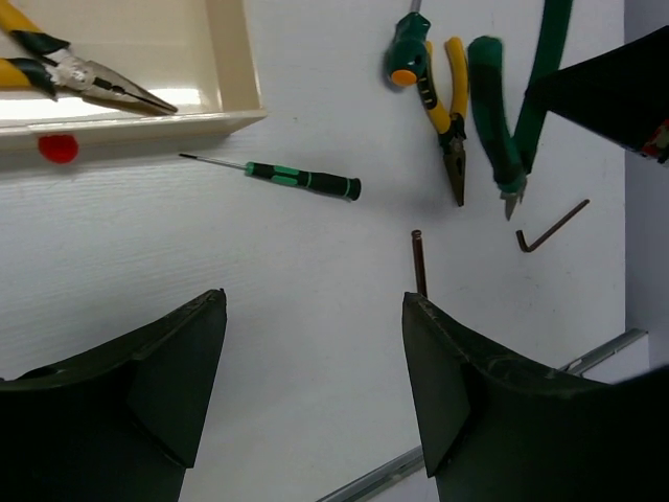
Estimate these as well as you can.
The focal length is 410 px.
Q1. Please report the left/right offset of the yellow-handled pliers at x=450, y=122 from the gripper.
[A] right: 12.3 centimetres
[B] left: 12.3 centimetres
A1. A

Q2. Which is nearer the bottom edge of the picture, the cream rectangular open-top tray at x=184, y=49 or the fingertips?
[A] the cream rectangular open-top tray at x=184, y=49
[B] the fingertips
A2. B

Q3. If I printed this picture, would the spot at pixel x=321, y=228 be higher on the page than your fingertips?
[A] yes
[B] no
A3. A

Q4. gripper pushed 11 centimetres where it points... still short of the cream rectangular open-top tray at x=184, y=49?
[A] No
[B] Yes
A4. B

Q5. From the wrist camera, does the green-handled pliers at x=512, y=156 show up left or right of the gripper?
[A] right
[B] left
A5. A

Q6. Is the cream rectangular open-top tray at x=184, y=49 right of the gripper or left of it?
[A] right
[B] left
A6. B

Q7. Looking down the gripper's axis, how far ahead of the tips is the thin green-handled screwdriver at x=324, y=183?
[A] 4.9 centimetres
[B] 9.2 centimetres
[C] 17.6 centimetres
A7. C

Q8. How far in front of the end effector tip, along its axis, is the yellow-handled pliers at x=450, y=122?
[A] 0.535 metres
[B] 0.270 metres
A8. B

